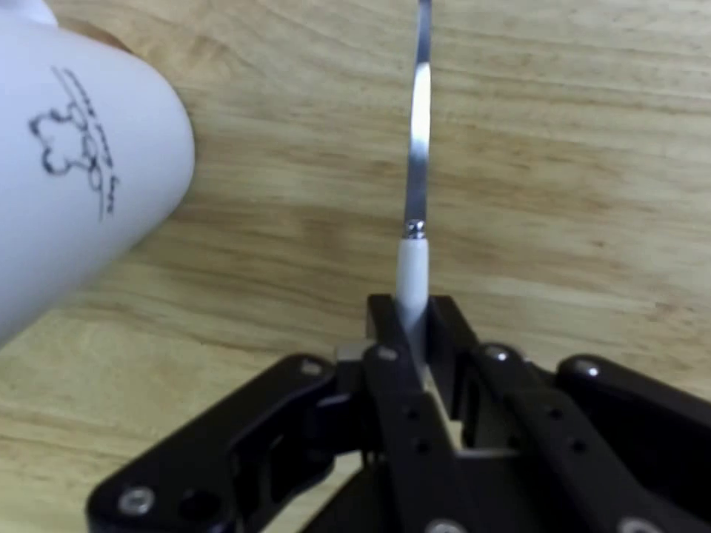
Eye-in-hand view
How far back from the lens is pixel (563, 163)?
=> About 7.5 inches.
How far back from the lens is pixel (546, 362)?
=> I'd estimate 8.5 inches.
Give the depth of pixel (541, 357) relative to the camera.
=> Approximately 8.4 inches.
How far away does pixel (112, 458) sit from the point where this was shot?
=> Roughly 9.6 inches.
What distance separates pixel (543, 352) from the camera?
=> 8.4 inches, roughly.
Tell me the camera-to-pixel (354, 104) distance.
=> Maybe 7.4 inches.
